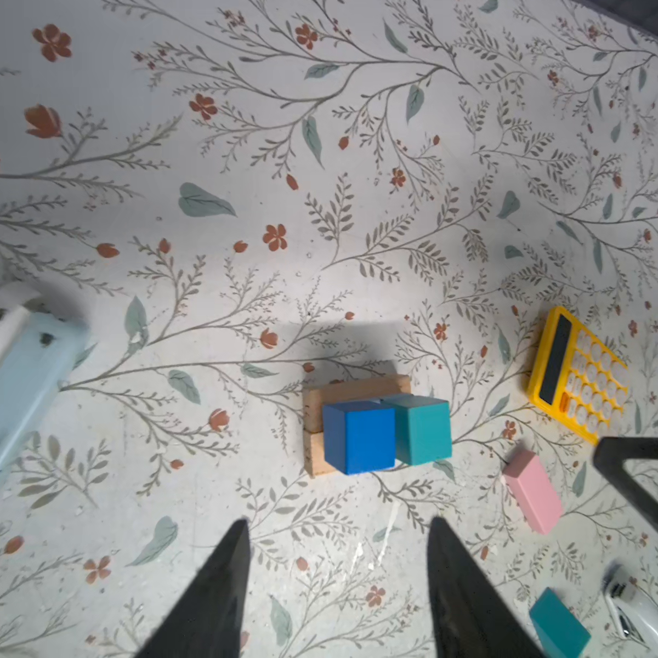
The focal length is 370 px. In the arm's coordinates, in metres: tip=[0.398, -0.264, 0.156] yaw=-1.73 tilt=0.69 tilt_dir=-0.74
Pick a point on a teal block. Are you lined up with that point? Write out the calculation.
Teal block: at (421, 429)
Going straight down, the gripper lands at: (236, 443)
Gap right in the picture ≈ 0.090 m
Gap up in the picture ≈ 0.009 m
Picture right, in the arm's axes = (cos(yaw), sin(yaw)) = (cos(-1.73), sin(-1.73)) = (-0.159, -0.987)
Picture up, in the arm's axes = (-sin(yaw), cos(yaw)) = (0.987, -0.159)
Move = gap right × picture right + gap up × picture up = 0.090 × (-0.159, -0.987) + 0.009 × (0.987, -0.159) = (-0.005, -0.090) m
Target = tip + move = (0.398, -0.264) + (-0.005, -0.090) = (0.393, -0.354) m
Length of the move = √((-0.005)² + (-0.090)²) = 0.090 m
Lined up (within 0.02 m)? 0.090 ≥ 0.02, so no
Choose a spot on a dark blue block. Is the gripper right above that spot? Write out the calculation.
Dark blue block: at (358, 436)
Going straight down, the gripper lands at: (236, 443)
Gap right in the picture ≈ 0.050 m
Gap up in the picture ≈ 0.009 m
Picture right, in the arm's axes = (cos(yaw), sin(yaw)) = (cos(-1.73), sin(-1.73)) = (-0.159, -0.987)
Picture up, in the arm's axes = (-sin(yaw), cos(yaw)) = (0.987, -0.159)
Move = gap right × picture right + gap up × picture up = 0.050 × (-0.159, -0.987) + 0.009 × (0.987, -0.159) = (0.001, -0.051) m
Target = tip + move = (0.398, -0.264) + (0.001, -0.051) = (0.399, -0.315) m
Length of the move = √(0.001² + (-0.051)²) = 0.051 m
Lined up (within 0.02 m)? 0.051 ≥ 0.02, so no
